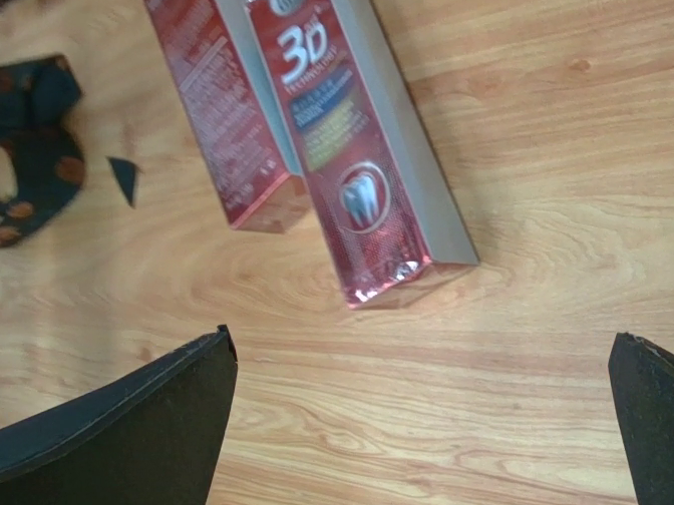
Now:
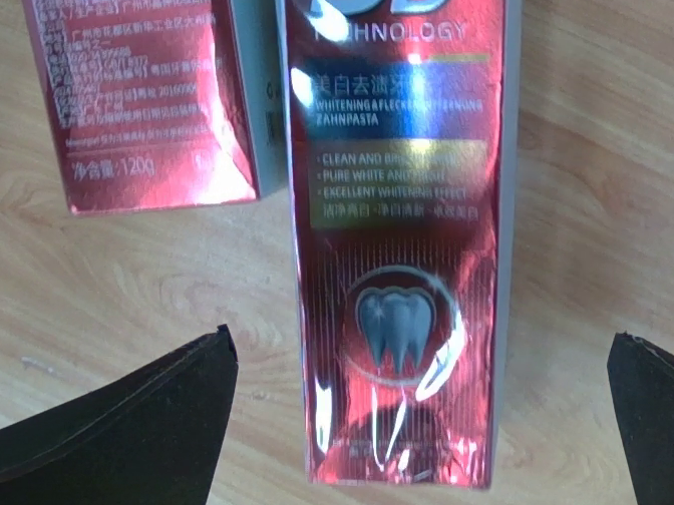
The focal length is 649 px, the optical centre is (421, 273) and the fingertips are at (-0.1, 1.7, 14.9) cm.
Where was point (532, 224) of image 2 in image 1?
[444, 131]
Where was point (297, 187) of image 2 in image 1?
[299, 157]
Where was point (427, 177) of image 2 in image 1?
[347, 118]
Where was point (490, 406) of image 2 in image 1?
[416, 212]
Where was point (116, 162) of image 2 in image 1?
[239, 193]
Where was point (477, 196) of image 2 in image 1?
[367, 111]
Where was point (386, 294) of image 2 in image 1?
[351, 184]
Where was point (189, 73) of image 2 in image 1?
[252, 139]
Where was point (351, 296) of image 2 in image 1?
[337, 195]
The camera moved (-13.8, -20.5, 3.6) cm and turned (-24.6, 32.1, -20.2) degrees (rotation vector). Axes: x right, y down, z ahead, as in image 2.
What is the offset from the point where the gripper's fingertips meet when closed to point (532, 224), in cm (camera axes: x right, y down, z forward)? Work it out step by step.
In image 1: (444, 131)
Lens distortion: small
With the camera's turn undone = (444, 131) rotated by (24.6, -32.1, 20.2) degrees = (142, -321)
Parallax in y = -321 - 224 = -545 px
Pixels from centre = -321 - 273 = -594 px
Depth = (focal length * move down - pixels from centre * move ahead) / parallax = (649 * (-20.5) - (-594) * 3.6) / (-545) = (-13304.5 - (-2138.4)) / (-545) = -11166.1 / (-545) = 20.5 cm
Right of the camera = (x - centre x) * depth / focal length = (532 - 421) * 20.5 / 649 = 3.5 cm
Down from the camera = (y - centre y) * depth / focal length = (224 - 273) * 20.5 / 649 = -1.5 cm
Offset = (right, down, depth) - fingertips = (3.5, -1.5, 20.5) - (-0.1, 1.7, 14.9) = (3.6, -3.2, 5.6) cm
Between the fingers? no
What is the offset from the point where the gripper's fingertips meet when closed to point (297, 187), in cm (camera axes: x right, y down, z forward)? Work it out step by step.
In image 1: (299, 157)
Lens distortion: small
With the camera's turn undone = (299, 157) rotated by (24.6, -32.1, 20.2) degrees = (-121, -449)
Parallax in y = -449 - 187 = -636 px
Pixels from centre = -449 - 273 = -722 px
Depth = (focal length * move down - pixels from centre * move ahead) / parallax = (649 * (-20.5) - (-722) * 3.6) / (-636) = (-13304.5 - (-2599.2)) / (-636) = -10705.3 / (-636) = 16.8 cm
Right of the camera = (x - centre x) * depth / focal length = (297 - 421) * 16.8 / 649 = -3.2 cm
Down from the camera = (y - centre y) * depth / focal length = (187 - 273) * 16.8 / 649 = -2.2 cm
Offset = (right, down, depth) - fingertips = (-3.2, -2.2, 16.8) - (-0.1, 1.7, 14.9) = (-3.1, -3.9, 1.9) cm
Between the fingers? no
